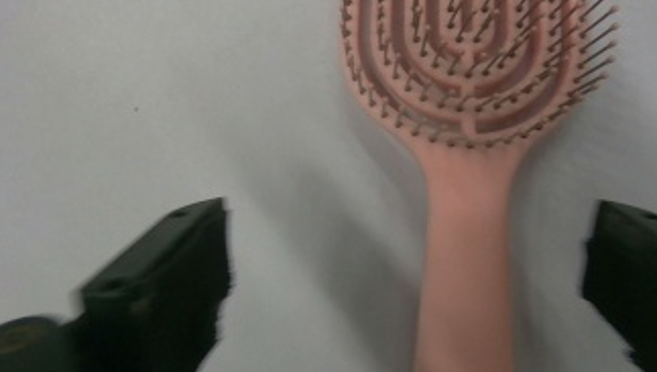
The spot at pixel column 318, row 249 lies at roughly 5 inches from the camera.
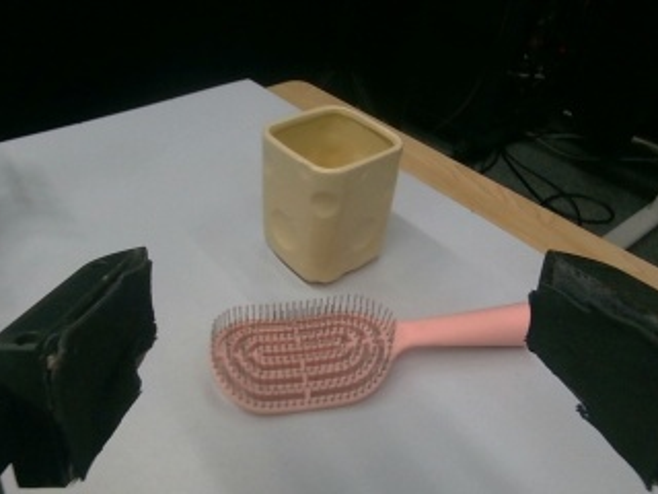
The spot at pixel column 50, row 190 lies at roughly 17 inches from the camera.
